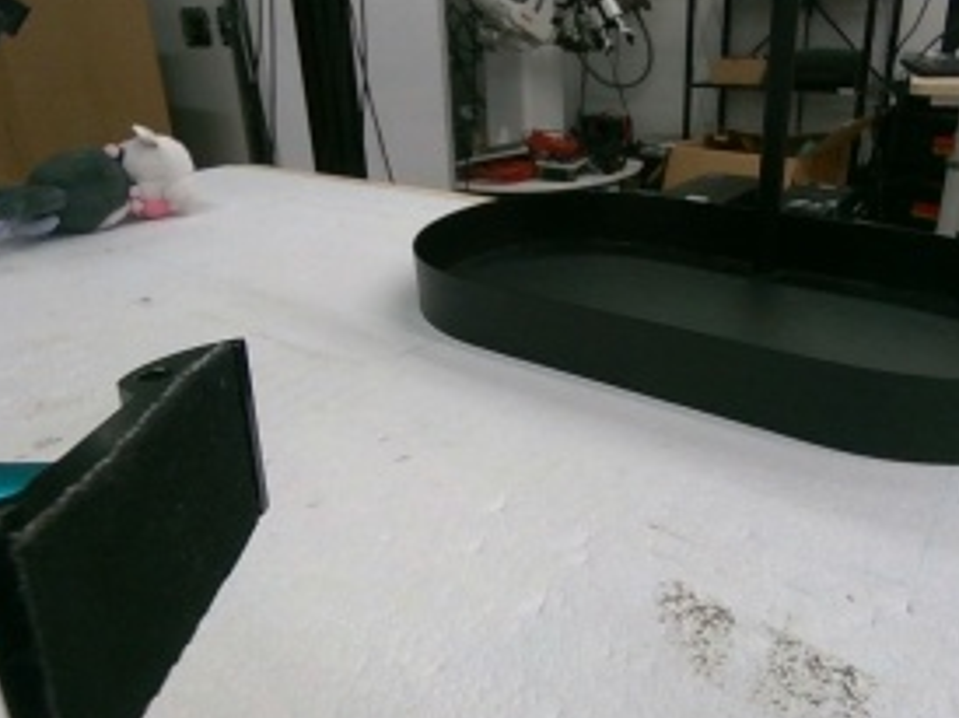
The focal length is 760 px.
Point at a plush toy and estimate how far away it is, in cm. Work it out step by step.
Pixel: (92, 190)
Edge pixels: (64, 156), (79, 231)
Apparent size = sqrt((79 - 64)^2 + (231 - 156)^2) = 76 px
Actual size ≈ 5.0 cm
Distance = focal length * actual size / apparent size = 760 * 5.0 / 76 = 50.0 cm
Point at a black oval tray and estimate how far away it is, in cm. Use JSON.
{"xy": [670, 341], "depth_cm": 26.4}
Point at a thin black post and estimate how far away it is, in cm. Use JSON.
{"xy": [323, 61], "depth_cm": 143.4}
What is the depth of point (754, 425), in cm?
25.7
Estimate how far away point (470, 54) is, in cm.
300.1
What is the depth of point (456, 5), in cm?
276.7
